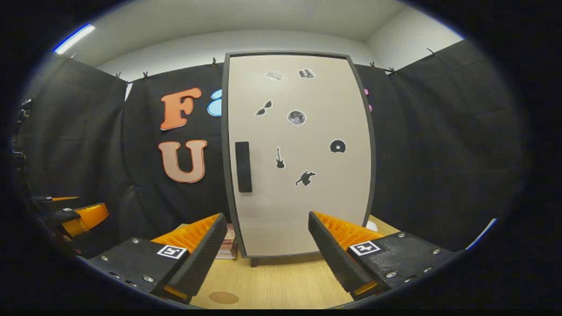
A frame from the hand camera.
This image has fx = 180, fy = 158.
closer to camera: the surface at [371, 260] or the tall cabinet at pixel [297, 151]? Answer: The surface at [371, 260].
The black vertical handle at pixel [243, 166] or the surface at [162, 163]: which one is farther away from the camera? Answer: The surface at [162, 163].
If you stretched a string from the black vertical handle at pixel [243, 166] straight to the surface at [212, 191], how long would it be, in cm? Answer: 62.1 centimetres.
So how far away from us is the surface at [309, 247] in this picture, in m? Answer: 0.435 metres.
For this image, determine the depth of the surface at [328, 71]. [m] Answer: 0.428 metres.
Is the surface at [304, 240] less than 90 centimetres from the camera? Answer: Yes.
